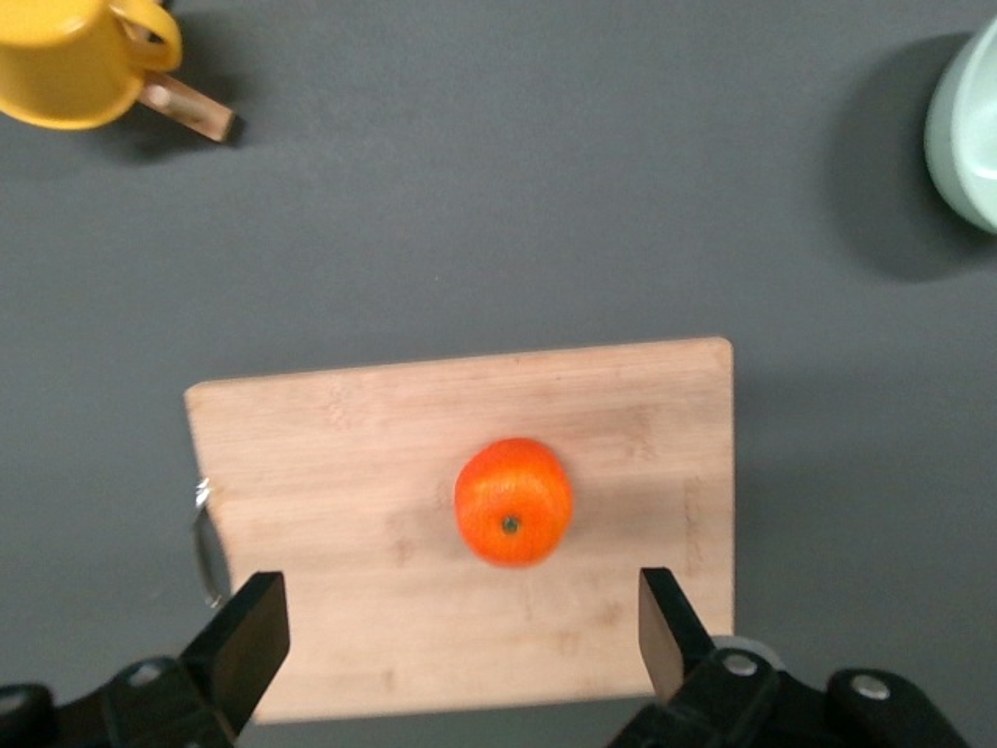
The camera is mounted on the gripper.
Operator: are the fingers sitting to the left of the yellow cup?
[a] Yes [b] No
Robot: b
Operator: The orange at pixel <514, 490> is the target. Which way does the wooden cutting board at pixel <331, 468> have to move in the image to reach it, right or left?
[a] left [b] right
Robot: b
Operator: If someone dragged the yellow cup to the wooden cutting board at pixel <331, 468>, would that drag bring the object closer to the camera or farther from it?
[a] farther [b] closer
Robot: a
Operator: Compared to the wooden cutting board at pixel <331, 468>, is the yellow cup down or up on screen?
[a] down [b] up
Robot: b
Operator: Toward the yellow cup in the image: is the orange at pixel <514, 490> moved up or down?
[a] up [b] down
Robot: a
